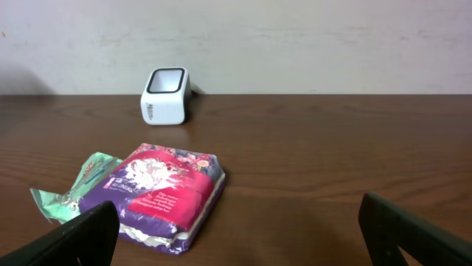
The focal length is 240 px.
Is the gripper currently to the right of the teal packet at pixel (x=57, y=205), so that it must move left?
yes
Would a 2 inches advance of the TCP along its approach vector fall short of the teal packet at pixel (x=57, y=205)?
yes
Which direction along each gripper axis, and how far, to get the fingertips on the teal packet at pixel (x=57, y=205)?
left: 7.9 inches, then down: 4.6 inches, then forward: 5.4 inches
